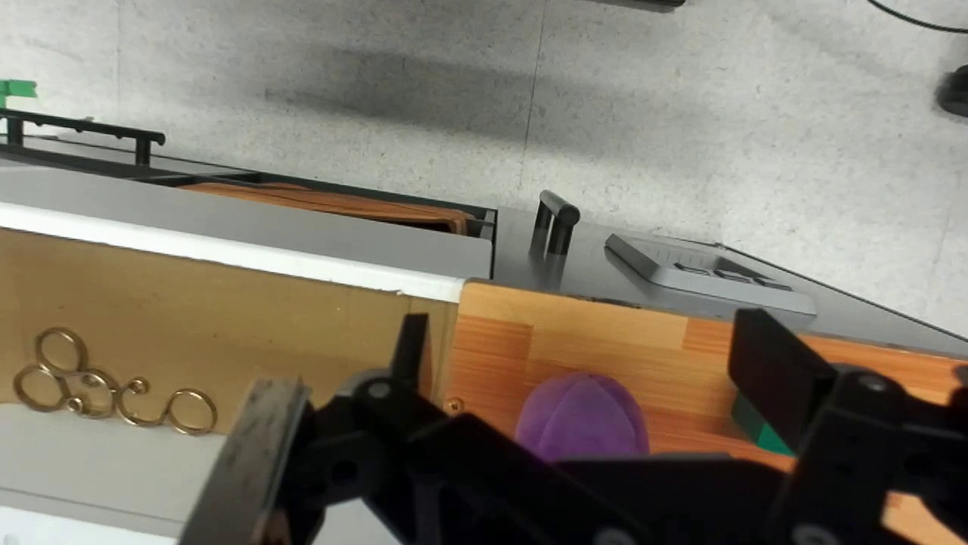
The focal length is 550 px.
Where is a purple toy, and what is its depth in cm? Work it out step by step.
Pixel: (582, 416)
Endpoints: (518, 419), (641, 412)
Size in pixels = sqrt((641 - 518)**2 + (419 - 412)**2) = 123 px
Physical size ~ 5.8 cm
Distance = focal length * physical size / size in pixels = 550 * 5.8 / 123 = 25.9 cm
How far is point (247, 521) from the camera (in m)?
0.081
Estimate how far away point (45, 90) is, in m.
0.865
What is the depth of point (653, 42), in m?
0.810
